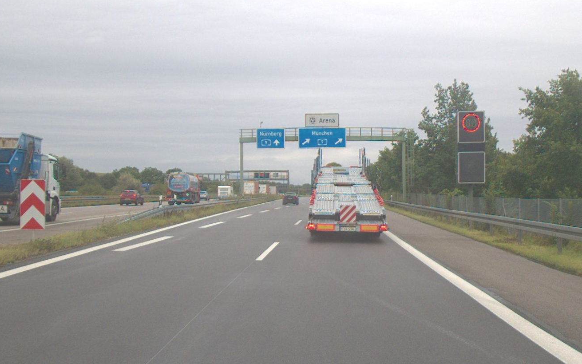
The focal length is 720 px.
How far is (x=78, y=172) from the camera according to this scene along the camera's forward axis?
18.6 metres

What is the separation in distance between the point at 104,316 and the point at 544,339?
5.21 metres

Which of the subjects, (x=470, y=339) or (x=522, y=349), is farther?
(x=470, y=339)

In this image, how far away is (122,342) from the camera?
24.8 feet

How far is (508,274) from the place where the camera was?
14.0 meters

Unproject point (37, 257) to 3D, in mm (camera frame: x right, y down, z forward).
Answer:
(-5714, 1625, 16599)

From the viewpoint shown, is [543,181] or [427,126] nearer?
[543,181]

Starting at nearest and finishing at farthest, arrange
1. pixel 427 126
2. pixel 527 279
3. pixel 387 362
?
1. pixel 387 362
2. pixel 527 279
3. pixel 427 126

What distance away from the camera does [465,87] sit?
6628cm

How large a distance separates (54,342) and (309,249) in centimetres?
1234

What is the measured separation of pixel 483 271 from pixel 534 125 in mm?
36767

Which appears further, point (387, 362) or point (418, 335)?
point (418, 335)

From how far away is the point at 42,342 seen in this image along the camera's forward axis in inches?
291

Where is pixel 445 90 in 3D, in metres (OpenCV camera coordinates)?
(14.89, -8.42, 68.48)

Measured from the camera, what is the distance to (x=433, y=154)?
2635 inches

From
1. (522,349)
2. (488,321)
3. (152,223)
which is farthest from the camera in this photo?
(152,223)

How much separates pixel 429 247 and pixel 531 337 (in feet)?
42.4

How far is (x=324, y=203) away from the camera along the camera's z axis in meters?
23.8

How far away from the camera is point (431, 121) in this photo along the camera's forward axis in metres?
68.6

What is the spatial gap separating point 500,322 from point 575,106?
40.5 metres

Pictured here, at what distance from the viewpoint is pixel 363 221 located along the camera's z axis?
21779mm

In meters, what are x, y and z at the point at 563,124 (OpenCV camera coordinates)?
(17.60, -3.53, 45.36)

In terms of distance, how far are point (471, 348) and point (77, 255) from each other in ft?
39.5
